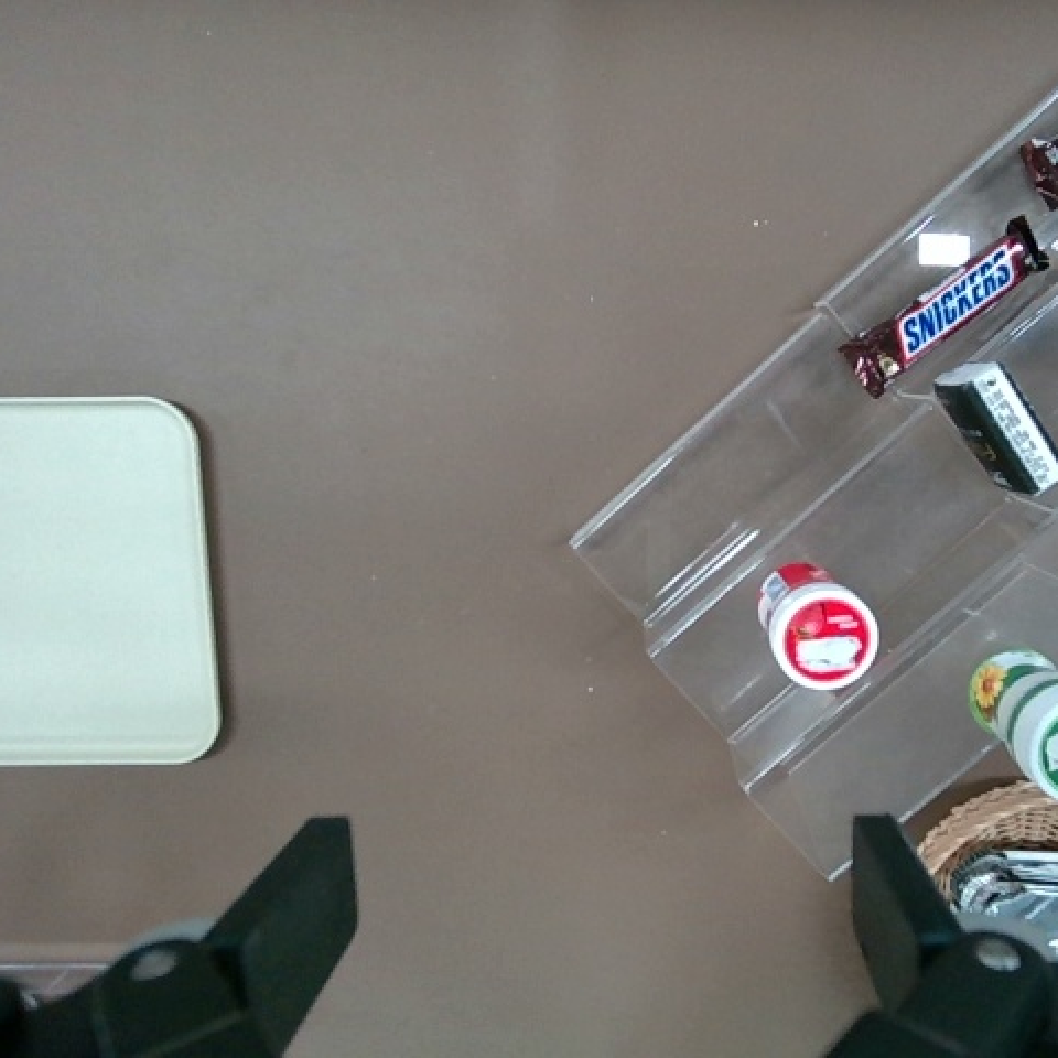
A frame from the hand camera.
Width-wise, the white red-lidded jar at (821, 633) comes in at 5 cm.
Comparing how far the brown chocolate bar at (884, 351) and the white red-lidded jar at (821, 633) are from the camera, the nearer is the white red-lidded jar.
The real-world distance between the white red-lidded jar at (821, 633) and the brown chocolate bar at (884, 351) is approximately 19 cm.
